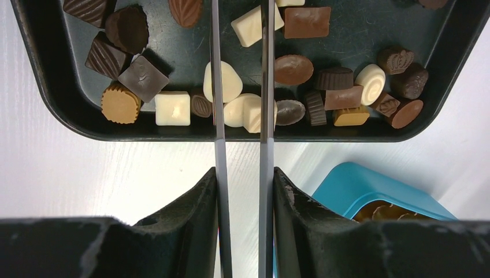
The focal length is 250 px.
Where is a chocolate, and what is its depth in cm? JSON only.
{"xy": [307, 20], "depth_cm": 18.6}
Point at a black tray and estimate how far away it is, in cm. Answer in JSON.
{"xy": [371, 24], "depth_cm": 21.3}
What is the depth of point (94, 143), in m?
0.222
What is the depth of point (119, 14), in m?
0.158
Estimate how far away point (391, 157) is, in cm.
29.7
